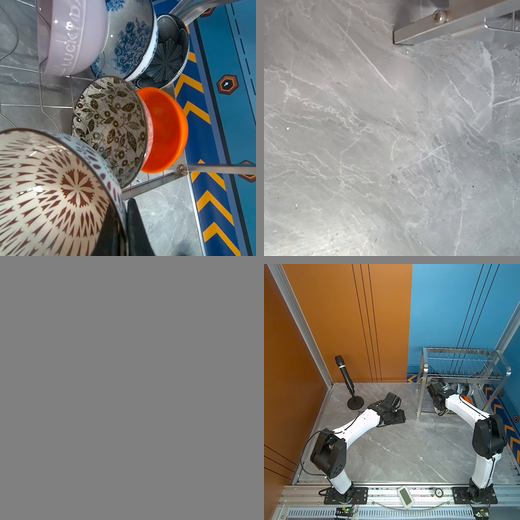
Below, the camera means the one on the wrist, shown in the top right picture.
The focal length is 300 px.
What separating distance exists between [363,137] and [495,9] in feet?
0.392

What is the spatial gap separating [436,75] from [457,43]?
36mm

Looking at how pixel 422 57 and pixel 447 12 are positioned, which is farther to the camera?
pixel 422 57

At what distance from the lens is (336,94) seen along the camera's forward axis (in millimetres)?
220

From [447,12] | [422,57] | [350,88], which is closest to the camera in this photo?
[447,12]

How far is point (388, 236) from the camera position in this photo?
25.4 centimetres

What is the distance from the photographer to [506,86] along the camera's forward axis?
1.046 feet

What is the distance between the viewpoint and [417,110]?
10.31 inches

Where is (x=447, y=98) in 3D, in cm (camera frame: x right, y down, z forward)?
(4.6, -2.5, 27.9)

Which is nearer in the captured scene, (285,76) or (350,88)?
(285,76)

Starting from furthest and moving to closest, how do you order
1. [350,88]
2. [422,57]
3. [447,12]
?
[422,57], [350,88], [447,12]

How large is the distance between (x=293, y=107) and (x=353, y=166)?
0.063 m

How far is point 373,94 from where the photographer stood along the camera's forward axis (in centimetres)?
23.7

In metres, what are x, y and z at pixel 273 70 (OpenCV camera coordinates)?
(-0.082, -0.037, 0.193)

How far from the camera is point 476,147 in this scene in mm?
301

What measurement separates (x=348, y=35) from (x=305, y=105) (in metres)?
0.059

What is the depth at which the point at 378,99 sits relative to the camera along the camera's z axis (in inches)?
9.45

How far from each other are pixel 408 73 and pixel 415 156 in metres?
0.065

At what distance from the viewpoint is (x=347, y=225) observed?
0.232 m

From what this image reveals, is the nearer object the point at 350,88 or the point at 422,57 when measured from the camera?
the point at 350,88

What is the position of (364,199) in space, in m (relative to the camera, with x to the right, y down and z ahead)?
(-0.024, 0.052, 0.239)

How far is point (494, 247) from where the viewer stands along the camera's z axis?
323 millimetres

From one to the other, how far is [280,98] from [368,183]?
9.3 centimetres
